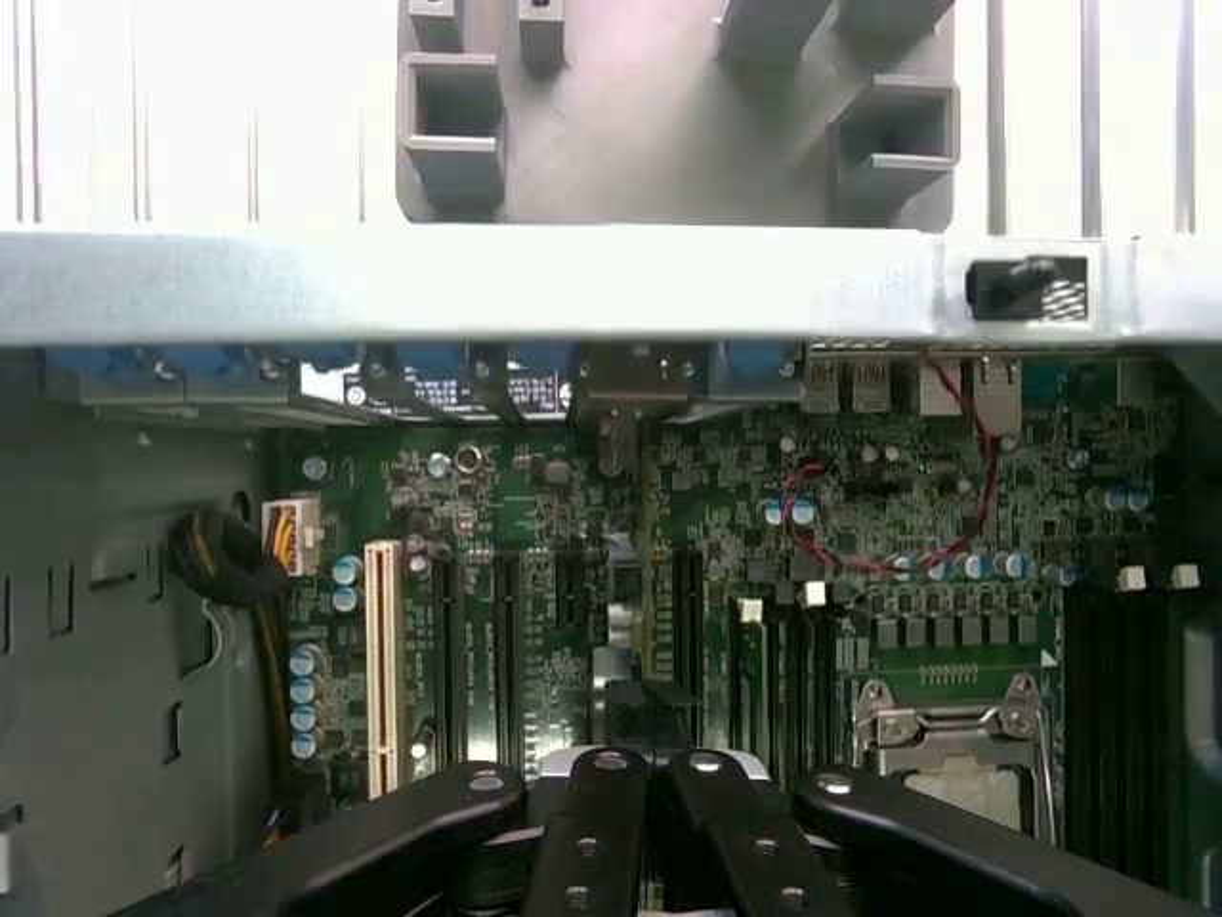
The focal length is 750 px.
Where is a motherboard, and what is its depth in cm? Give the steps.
Location: (545, 554)
Edges: (319, 571), (1063, 601)
Size in the image = √((1063 - 319)² + (601 - 571)²) = 745 px
Real size ≈ 26.5 cm
Distance from the camera = focal length × real size / size in the image = 750 × 26.5 / 745 = 26.7 cm
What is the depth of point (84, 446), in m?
0.158
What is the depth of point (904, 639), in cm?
26.4
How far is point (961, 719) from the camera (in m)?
0.266
